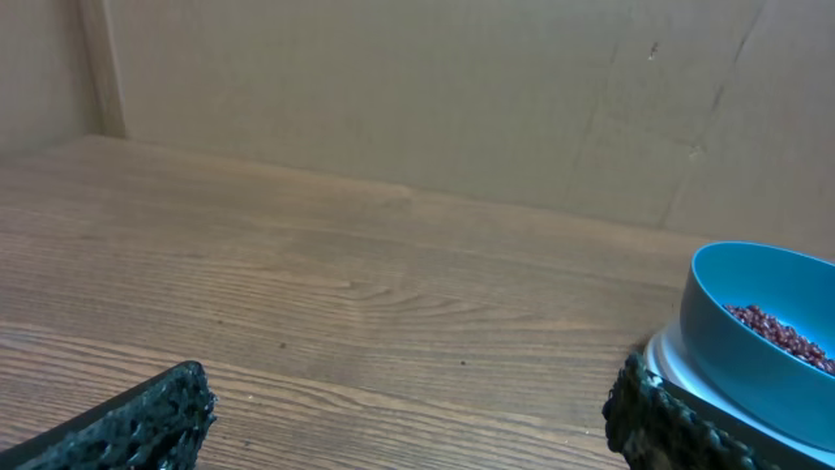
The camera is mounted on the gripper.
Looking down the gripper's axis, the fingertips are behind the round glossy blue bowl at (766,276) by 22.9 centimeters.
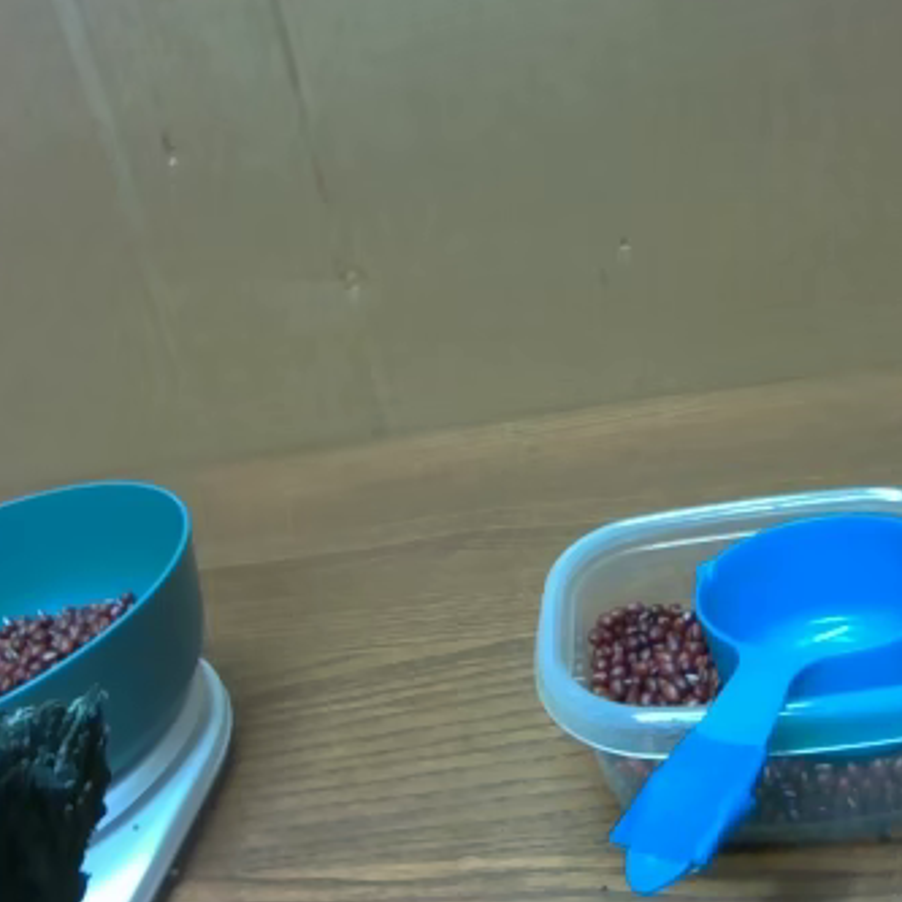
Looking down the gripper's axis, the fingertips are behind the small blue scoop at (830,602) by 20.6 centimeters.
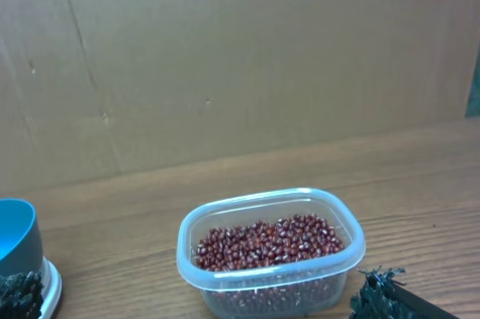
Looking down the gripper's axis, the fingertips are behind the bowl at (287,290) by 12.9 centimeters.
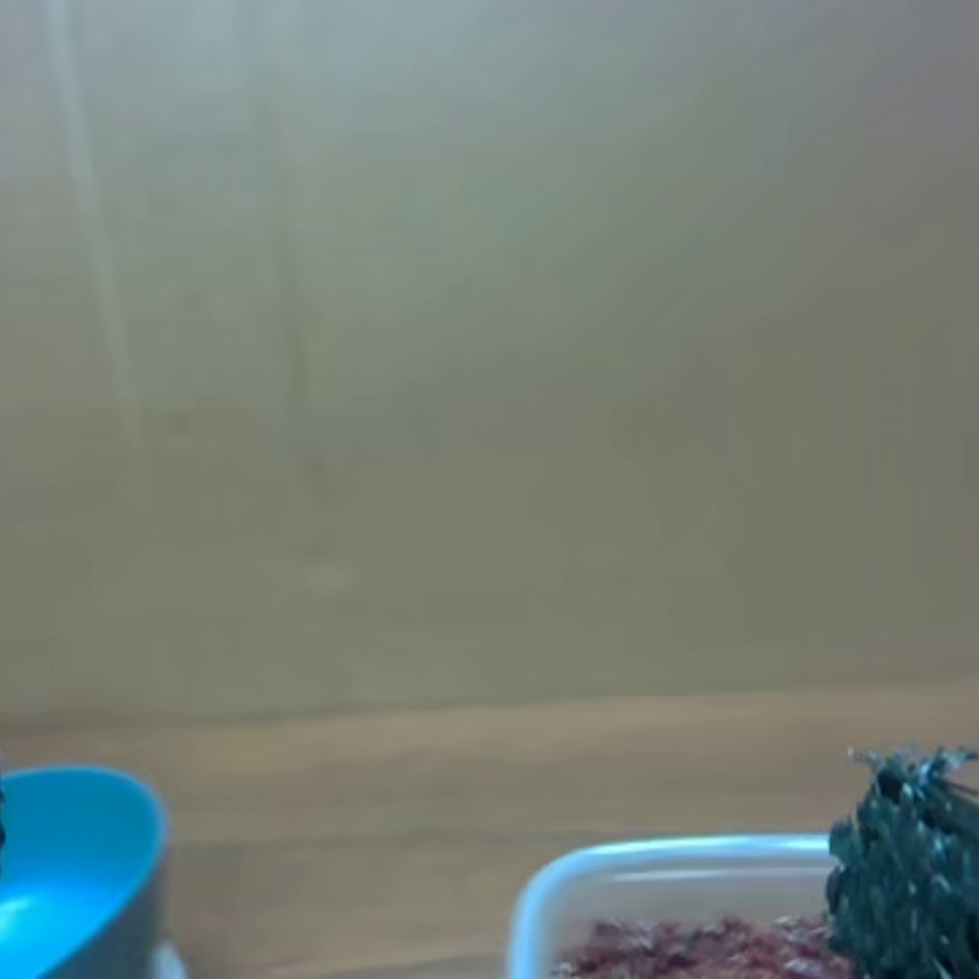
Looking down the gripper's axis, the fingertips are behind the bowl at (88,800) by 24.3 centimeters.
